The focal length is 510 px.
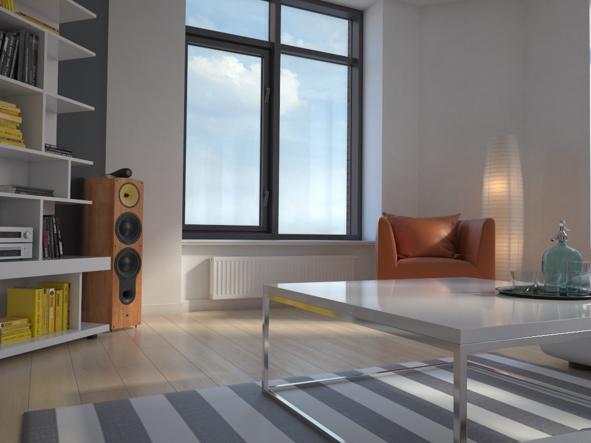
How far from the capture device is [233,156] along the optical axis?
4.80 meters

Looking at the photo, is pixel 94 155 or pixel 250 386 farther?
pixel 94 155

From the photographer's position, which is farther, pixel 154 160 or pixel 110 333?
pixel 154 160

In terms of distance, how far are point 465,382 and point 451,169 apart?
4.25 m

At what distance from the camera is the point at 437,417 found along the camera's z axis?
5.87 feet

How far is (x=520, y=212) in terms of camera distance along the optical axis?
4445mm

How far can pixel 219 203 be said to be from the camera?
4.73m

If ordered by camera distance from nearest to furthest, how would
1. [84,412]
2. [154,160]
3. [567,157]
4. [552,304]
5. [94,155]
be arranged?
[552,304], [84,412], [94,155], [154,160], [567,157]

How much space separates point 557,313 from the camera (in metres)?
1.35

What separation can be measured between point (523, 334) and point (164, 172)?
333 centimetres

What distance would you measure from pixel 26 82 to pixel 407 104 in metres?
3.52

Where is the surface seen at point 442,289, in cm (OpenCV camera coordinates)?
(56, 26, 194)

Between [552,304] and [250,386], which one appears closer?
[552,304]

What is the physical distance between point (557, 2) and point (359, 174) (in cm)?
236

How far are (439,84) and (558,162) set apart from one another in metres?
1.38

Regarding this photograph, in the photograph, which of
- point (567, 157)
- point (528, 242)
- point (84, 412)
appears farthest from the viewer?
point (528, 242)

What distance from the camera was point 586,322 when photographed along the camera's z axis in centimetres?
128

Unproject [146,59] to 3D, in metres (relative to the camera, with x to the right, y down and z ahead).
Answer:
(-1.17, -1.27, 4.01)

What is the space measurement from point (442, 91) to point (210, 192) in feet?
8.29

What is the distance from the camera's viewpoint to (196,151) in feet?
15.3

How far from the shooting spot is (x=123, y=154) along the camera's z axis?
154 inches

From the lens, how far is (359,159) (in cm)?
528

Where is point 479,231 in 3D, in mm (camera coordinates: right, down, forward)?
(1399, 72, 3884)
